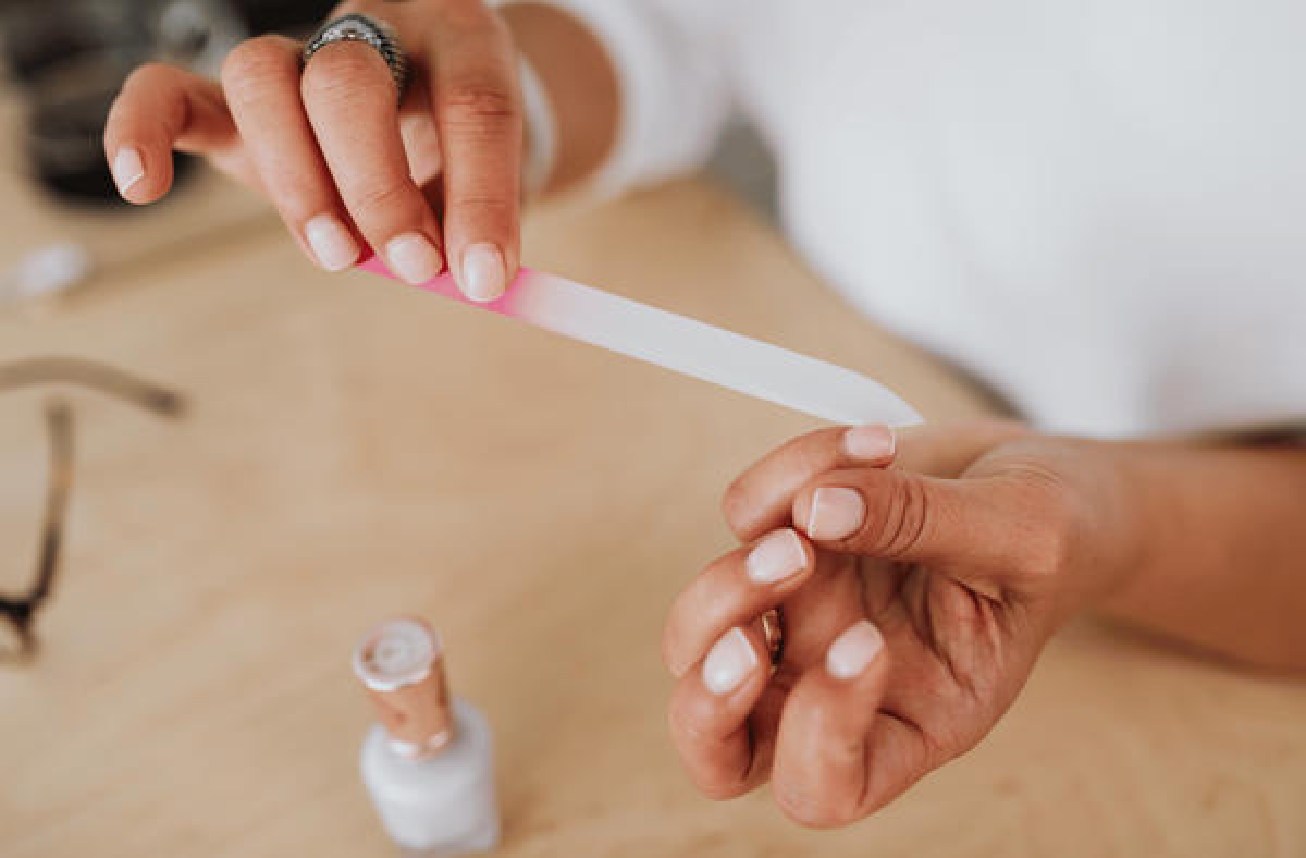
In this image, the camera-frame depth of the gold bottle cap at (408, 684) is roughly 0.207 meters.
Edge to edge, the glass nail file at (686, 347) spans 0.011 meters.
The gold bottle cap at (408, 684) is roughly 0.017 meters across.
